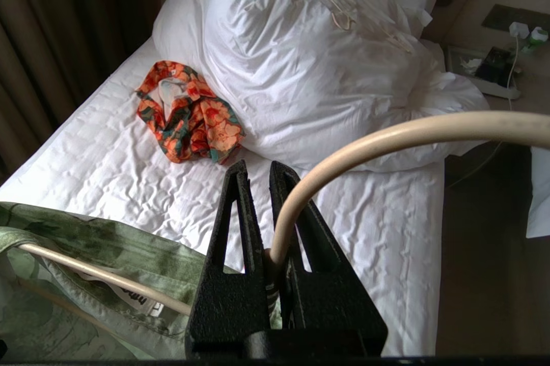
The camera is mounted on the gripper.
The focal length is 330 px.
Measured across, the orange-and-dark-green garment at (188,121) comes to 24 centimeters.
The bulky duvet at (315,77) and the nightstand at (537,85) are 131 centimeters apart.
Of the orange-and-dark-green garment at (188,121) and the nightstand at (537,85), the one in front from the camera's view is the orange-and-dark-green garment.
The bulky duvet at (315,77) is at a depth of 86 centimeters.
